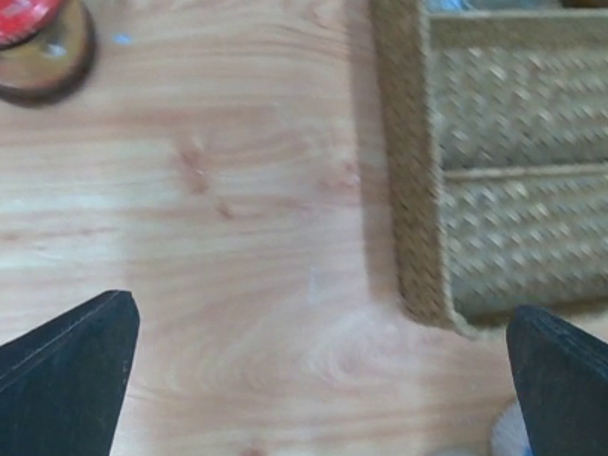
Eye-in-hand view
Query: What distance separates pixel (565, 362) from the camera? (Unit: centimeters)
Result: 11.3 centimeters
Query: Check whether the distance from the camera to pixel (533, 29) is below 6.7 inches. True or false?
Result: false
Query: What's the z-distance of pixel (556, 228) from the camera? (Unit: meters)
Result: 0.417 meters
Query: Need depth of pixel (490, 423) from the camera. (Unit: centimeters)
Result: 40.4 centimeters
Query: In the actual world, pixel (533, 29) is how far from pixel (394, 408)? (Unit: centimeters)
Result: 23.9 centimeters
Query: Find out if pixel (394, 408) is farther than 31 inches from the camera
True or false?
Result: false
